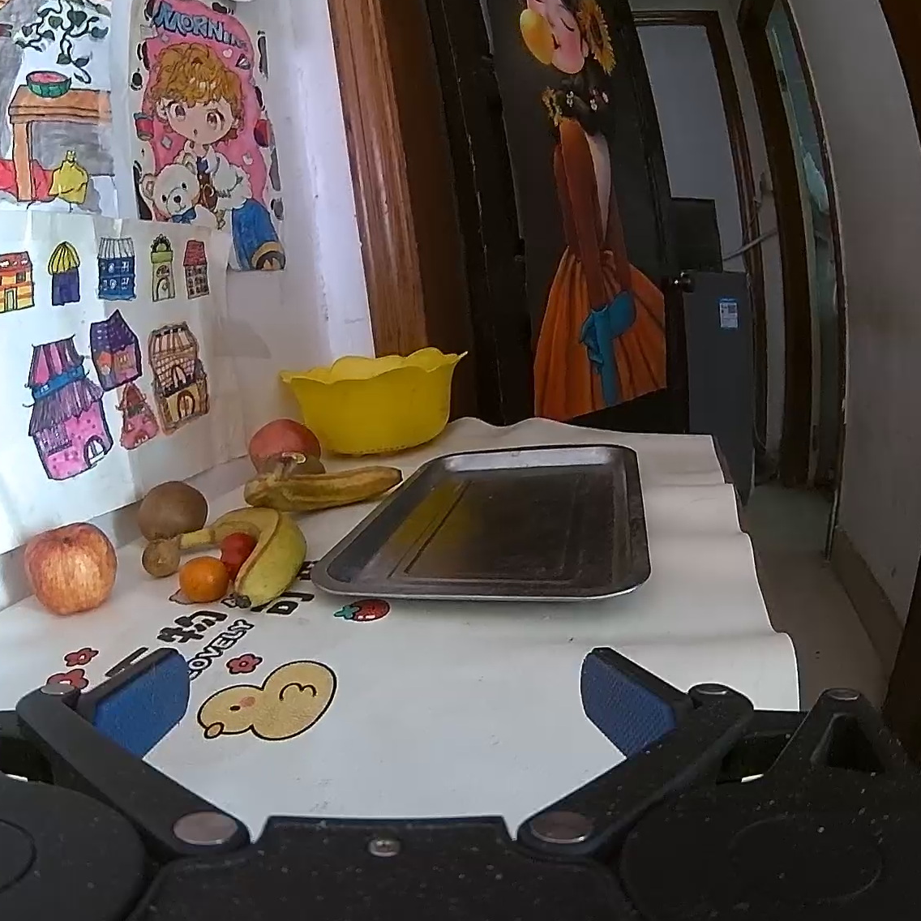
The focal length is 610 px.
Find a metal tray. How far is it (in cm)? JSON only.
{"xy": [508, 527], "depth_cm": 44.5}
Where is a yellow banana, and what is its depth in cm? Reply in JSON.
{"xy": [267, 551], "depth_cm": 38.2}
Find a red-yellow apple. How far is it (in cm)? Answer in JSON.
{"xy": [70, 567], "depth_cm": 36.6}
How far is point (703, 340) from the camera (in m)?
1.719
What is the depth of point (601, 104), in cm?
111.5
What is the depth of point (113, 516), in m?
0.498
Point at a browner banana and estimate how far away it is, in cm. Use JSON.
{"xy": [326, 486], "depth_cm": 52.1}
